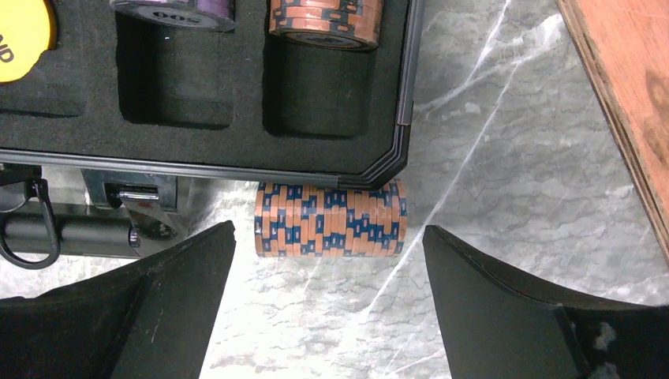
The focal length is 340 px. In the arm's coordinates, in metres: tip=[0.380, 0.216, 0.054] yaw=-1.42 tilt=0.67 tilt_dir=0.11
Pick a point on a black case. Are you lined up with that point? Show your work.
Black case: pixel (151, 99)
Where the gripper would land if it went straight down: (327, 228)
Offset right in the image ≈ -0.071 m
Offset up in the image ≈ 0.056 m
Image right, in the arm's axes = (cos(yaw), sin(yaw)) = (cos(-1.42), sin(-1.42)) = (0.150, -0.989)
Image up, in the arm's axes = (-sin(yaw), cos(yaw)) = (0.989, 0.150)
Move = offset right × image right + offset up × image up = -0.071 × (0.150, -0.989) + 0.056 × (0.989, 0.150) = (0.045, 0.079) m
Target = tip + move = (0.380, 0.216) + (0.045, 0.079) = (0.425, 0.295) m
Length of the move = √(0.045² + 0.079²) = 0.091 m
Lined up (within 0.02 m)? 0.091 ≥ 0.02, so no
